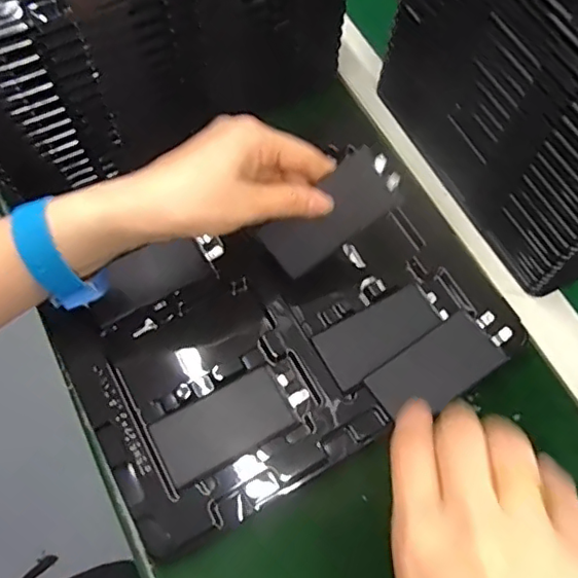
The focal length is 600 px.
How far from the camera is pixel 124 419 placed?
14.69 inches

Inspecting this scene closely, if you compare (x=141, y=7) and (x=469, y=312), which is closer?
(x=141, y=7)

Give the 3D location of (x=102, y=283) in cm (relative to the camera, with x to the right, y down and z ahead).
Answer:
(-11.0, -0.3, 35.3)

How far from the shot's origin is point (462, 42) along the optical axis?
38.7 cm

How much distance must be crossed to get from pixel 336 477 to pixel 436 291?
0.143 metres

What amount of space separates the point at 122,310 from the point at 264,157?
0.480ft

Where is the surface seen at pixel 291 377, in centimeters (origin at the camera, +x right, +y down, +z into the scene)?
(0.2, 5.8, 39.1)

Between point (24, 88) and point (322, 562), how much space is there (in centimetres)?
33.9

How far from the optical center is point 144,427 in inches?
14.70

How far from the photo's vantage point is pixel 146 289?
415 mm

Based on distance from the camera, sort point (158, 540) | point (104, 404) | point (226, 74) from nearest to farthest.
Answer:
point (158, 540), point (104, 404), point (226, 74)

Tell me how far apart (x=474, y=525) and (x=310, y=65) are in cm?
37.5

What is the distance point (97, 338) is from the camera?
1.312ft

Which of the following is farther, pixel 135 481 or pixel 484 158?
pixel 484 158

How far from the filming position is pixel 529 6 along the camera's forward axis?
32.8 centimetres

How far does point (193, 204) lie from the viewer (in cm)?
32.5

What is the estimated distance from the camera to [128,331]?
400 millimetres

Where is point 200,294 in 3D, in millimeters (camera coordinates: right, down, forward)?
(-62, 4, 416)

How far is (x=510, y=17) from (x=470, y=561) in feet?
0.956

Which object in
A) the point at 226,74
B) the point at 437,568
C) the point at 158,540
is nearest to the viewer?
the point at 437,568

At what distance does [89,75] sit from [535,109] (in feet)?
0.903

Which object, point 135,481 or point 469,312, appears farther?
point 469,312

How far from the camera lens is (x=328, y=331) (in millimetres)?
402
